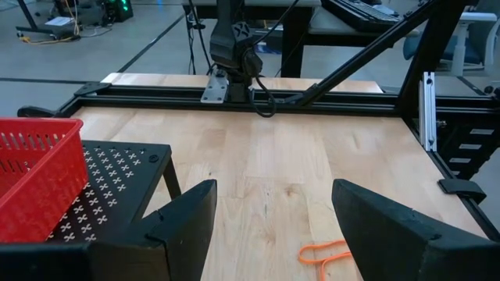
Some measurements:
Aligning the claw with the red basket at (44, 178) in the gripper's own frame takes 0.146 m to the left and 0.022 m down.
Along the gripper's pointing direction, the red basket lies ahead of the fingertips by 0.049 m.
